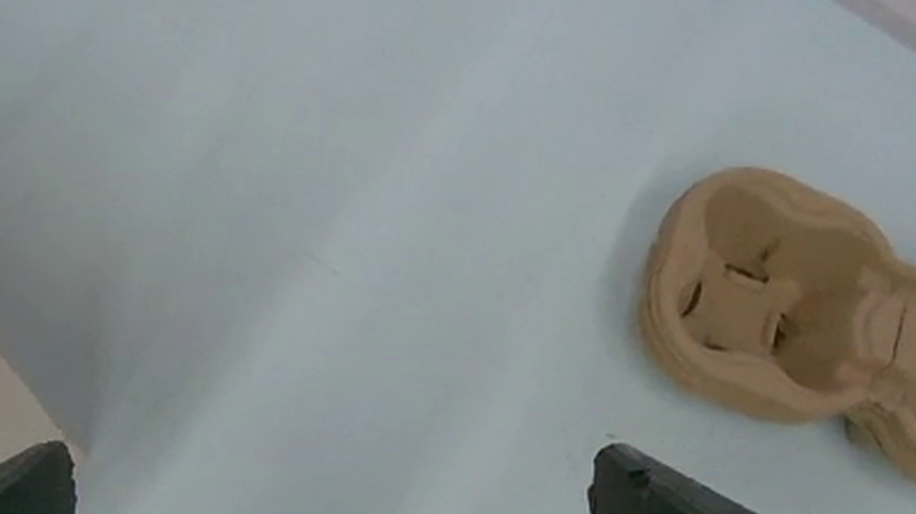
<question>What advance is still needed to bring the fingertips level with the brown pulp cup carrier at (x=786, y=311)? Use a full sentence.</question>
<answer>The approach-axis offset between the TCP and the brown pulp cup carrier at (x=786, y=311) is 20.7 centimetres.</answer>
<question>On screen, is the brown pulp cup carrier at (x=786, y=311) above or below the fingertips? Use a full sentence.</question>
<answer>The brown pulp cup carrier at (x=786, y=311) appears above the fingertips in the image.</answer>
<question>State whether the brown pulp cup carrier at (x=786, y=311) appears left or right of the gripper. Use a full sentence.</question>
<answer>Horizontally, the brown pulp cup carrier at (x=786, y=311) is offset from the gripper to the right.</answer>
